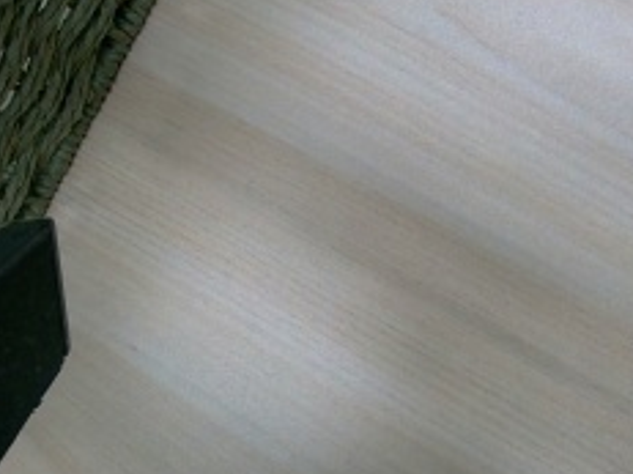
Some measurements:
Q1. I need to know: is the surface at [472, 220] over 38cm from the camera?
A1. No.

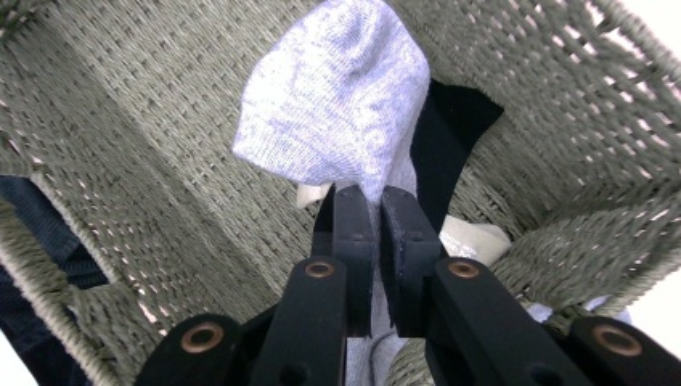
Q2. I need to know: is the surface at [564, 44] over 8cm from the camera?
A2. Yes.

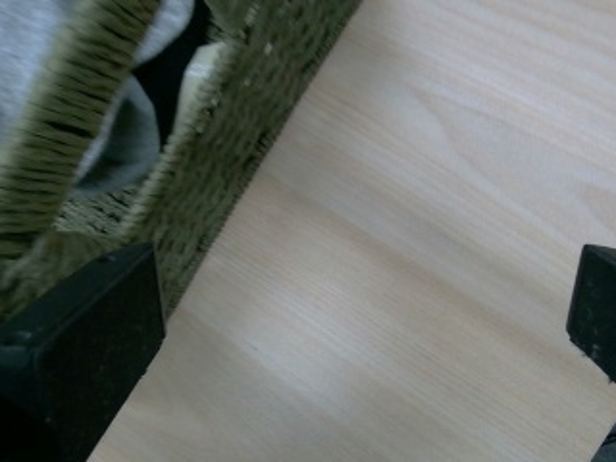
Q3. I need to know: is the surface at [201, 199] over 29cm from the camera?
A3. No.

